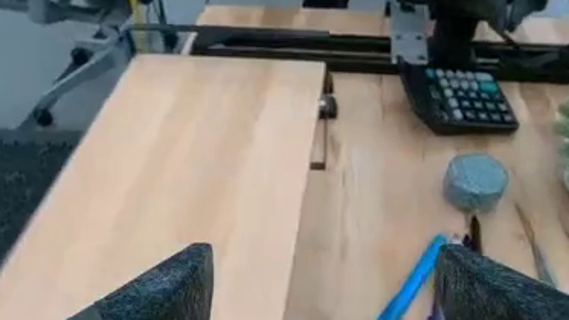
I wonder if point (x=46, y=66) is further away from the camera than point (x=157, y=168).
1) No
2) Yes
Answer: 2
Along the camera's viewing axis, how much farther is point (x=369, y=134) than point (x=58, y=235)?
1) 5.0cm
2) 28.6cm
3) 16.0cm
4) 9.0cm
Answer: 2
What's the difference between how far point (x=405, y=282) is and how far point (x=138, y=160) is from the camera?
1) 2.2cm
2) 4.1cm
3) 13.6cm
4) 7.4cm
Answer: 4
